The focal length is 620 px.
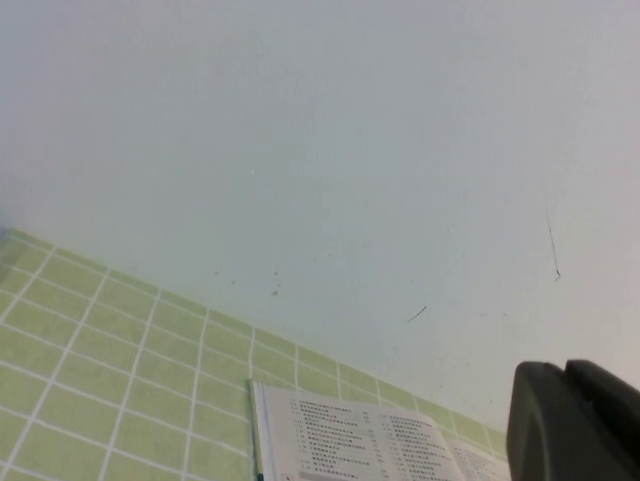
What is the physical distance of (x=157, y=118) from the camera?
0.542m

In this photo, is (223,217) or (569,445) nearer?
(569,445)

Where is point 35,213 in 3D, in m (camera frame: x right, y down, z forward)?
(-0.256, -0.024, 0.561)

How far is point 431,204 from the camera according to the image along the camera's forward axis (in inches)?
23.68

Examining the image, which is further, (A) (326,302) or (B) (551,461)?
(A) (326,302)

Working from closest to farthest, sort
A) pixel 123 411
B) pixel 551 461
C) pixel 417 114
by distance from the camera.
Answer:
pixel 551 461
pixel 123 411
pixel 417 114

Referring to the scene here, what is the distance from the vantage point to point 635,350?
0.697 m

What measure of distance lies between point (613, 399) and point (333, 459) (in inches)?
16.27

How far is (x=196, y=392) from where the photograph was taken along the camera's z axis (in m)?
0.475

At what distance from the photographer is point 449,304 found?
0.646 m

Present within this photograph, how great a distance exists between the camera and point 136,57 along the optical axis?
0.521 meters

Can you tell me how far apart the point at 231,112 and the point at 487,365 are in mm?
386

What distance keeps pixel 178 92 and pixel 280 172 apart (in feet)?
0.369

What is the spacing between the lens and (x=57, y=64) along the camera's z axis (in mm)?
515

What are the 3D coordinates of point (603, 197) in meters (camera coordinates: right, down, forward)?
(0.282, -0.043, 0.622)

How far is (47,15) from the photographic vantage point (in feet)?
1.637

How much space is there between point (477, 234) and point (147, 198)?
0.321m

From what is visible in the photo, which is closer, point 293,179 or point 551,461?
point 551,461

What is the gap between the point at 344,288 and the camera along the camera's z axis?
0.625 m

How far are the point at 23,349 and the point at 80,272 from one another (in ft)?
0.462

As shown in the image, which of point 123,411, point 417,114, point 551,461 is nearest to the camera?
point 551,461

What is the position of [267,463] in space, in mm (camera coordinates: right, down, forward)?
(-37, 159, 441)

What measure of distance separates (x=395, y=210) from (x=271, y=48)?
7.47 inches
